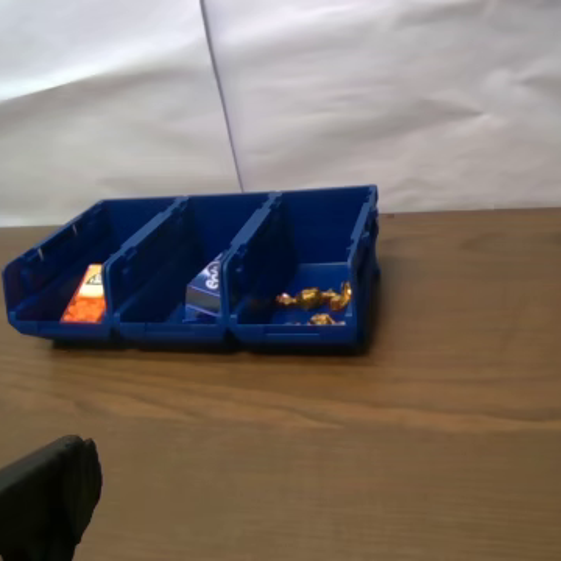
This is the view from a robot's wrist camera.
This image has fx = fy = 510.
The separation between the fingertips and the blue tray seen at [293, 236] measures forty-one centimetres.
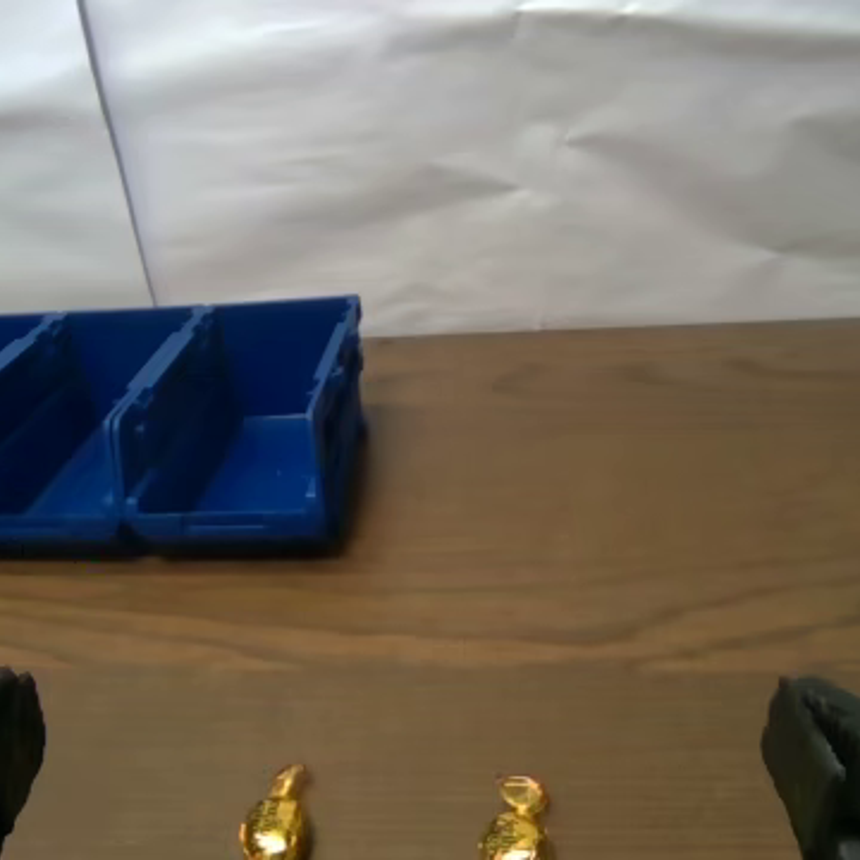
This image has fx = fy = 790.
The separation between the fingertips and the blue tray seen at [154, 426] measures thirty-three centimetres.
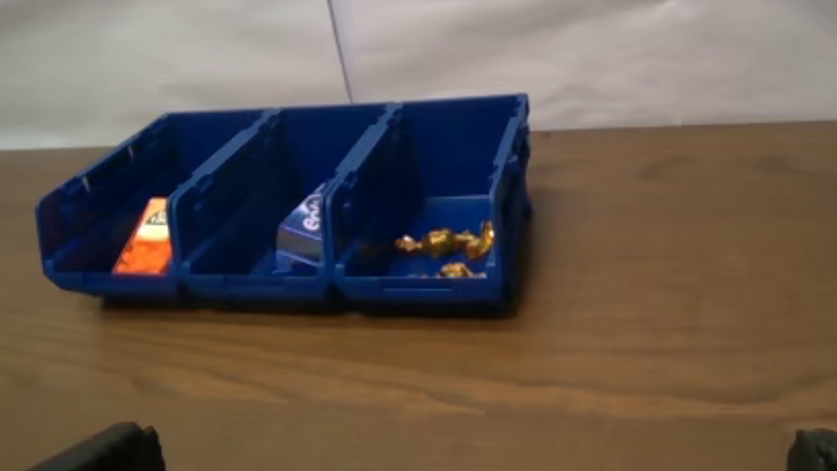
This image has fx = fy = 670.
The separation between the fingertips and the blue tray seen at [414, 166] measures forty centimetres.
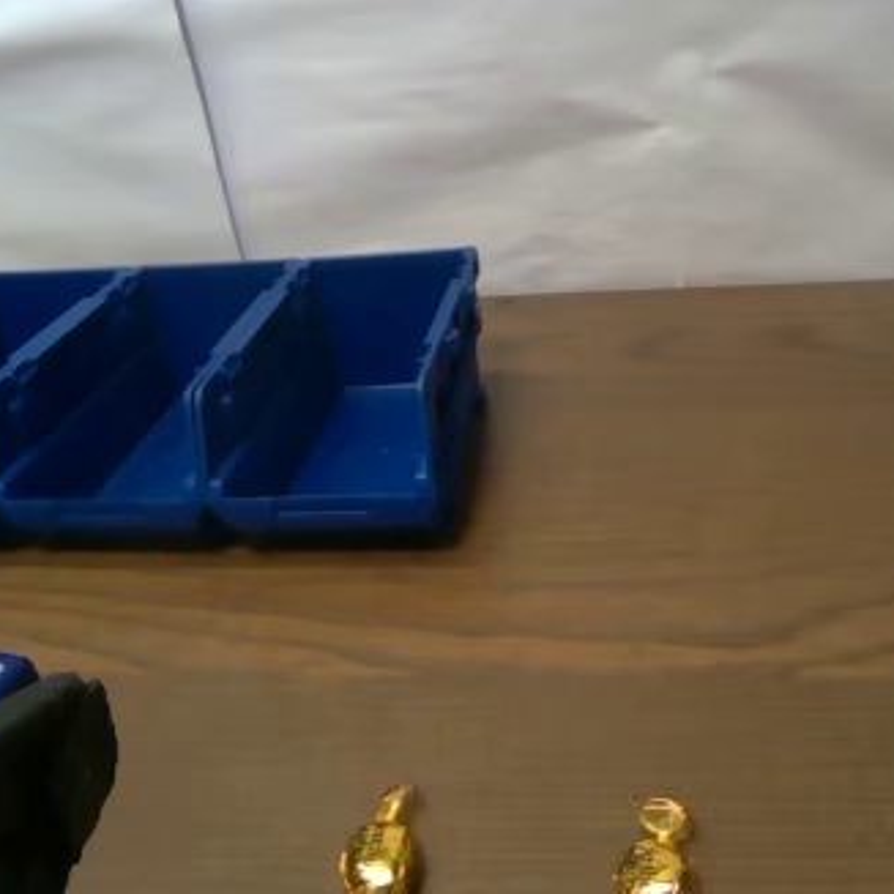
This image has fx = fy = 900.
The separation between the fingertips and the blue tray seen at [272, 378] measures thirty-five centimetres.
